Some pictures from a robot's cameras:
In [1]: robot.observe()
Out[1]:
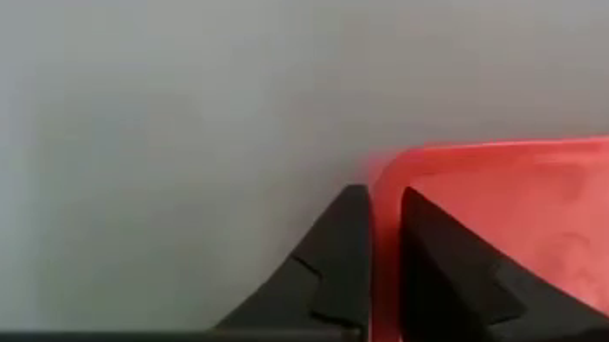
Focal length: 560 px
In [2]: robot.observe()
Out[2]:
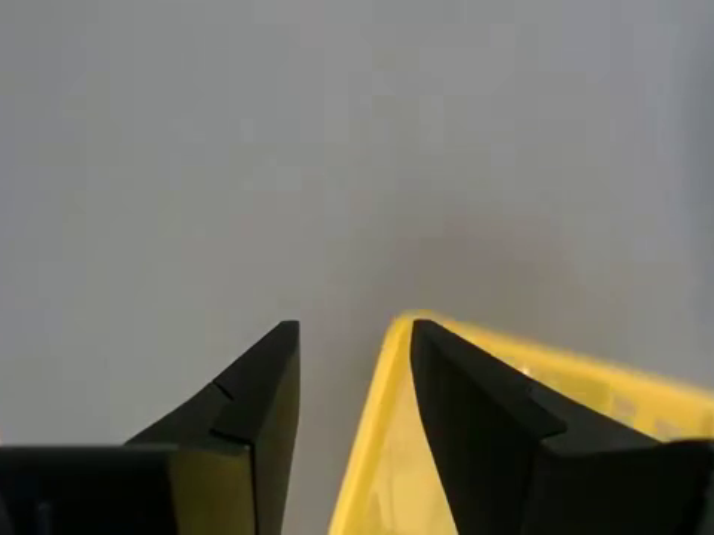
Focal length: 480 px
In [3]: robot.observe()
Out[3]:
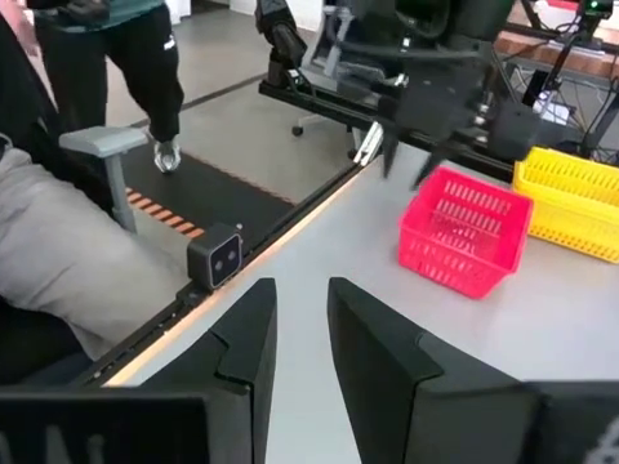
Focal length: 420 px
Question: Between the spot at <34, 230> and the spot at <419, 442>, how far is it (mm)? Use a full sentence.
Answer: Between the spot at <419, 442> and the spot at <34, 230>, the distance is 718 mm.

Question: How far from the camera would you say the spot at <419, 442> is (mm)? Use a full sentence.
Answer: Looking through the camera, the spot at <419, 442> is about 62 mm away.

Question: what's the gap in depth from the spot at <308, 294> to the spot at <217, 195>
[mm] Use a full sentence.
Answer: From the viewpoint, the spot at <217, 195> is farther than the spot at <308, 294> by approximately 1504 mm.

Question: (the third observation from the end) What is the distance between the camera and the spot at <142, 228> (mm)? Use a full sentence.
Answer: The spot at <142, 228> lies at roughly 152 mm from the camera.

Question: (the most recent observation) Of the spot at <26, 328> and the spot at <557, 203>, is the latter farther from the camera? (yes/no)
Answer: no

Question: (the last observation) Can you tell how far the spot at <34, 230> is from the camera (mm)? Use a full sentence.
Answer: By my estimate, the spot at <34, 230> is 620 mm from the camera.

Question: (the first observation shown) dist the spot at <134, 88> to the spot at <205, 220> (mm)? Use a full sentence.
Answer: Between the spot at <134, 88> and the spot at <205, 220>, the distance is 39 mm.

